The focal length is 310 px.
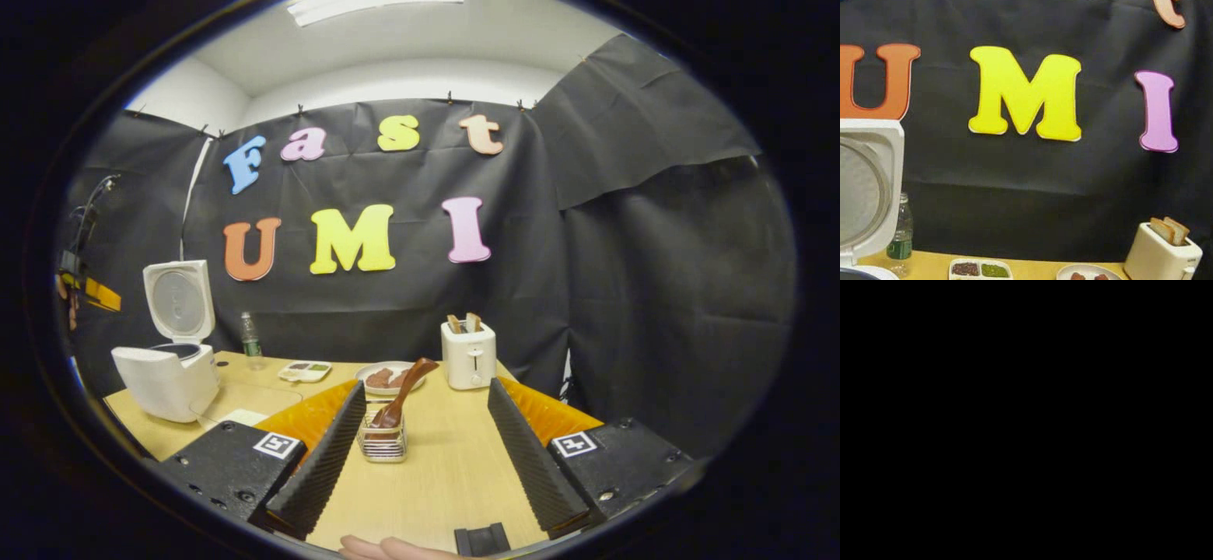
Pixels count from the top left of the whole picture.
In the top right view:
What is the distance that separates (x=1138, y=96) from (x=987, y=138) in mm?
529

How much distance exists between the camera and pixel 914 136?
0.777 metres

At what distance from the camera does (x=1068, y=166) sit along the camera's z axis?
901mm

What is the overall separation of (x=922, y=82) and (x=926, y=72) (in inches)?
1.29

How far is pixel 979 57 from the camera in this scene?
0.820 metres

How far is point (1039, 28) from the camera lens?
853mm

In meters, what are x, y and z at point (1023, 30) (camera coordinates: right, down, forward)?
(0.020, -0.356, 0.843)

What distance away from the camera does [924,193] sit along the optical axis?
0.787m

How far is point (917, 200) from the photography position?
781 mm

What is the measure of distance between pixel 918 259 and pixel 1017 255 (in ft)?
1.125

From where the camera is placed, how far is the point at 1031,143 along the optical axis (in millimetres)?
867

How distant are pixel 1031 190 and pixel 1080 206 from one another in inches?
6.99

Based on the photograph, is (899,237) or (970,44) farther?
(970,44)

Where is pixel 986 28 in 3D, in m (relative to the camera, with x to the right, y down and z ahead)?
(-0.081, -0.363, 0.822)

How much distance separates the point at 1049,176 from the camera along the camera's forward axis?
0.888 meters

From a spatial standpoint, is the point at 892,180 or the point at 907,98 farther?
the point at 907,98

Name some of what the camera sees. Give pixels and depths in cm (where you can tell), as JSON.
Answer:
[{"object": "white toaster", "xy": [1161, 259]}, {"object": "bottle", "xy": [901, 233]}, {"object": "divided dish", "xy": [981, 277], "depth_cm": 61.1}]

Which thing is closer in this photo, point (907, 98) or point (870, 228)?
point (870, 228)
